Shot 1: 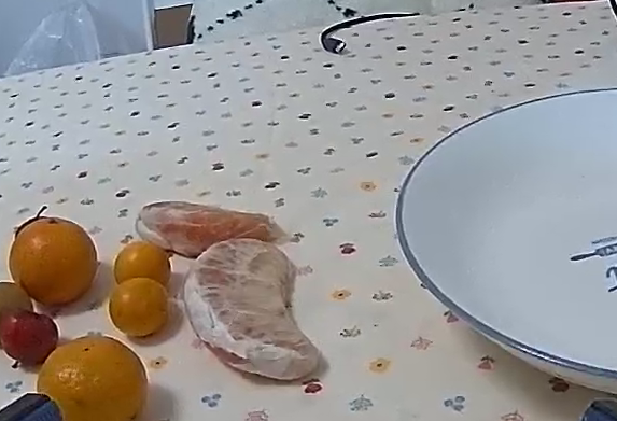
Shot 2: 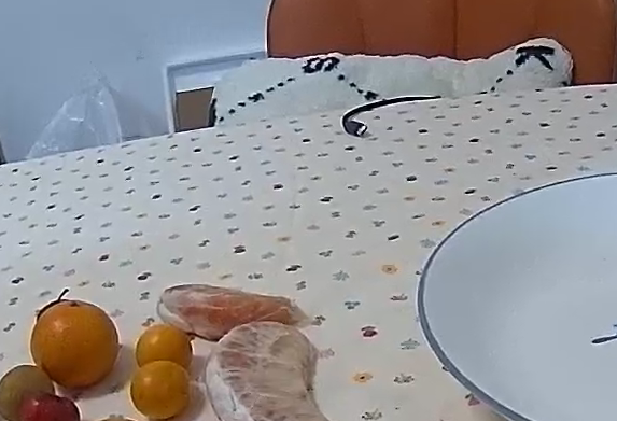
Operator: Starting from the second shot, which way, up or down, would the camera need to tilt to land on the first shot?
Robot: down
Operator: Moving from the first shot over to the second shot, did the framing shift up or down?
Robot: up
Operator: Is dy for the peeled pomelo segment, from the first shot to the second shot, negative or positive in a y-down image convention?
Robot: positive
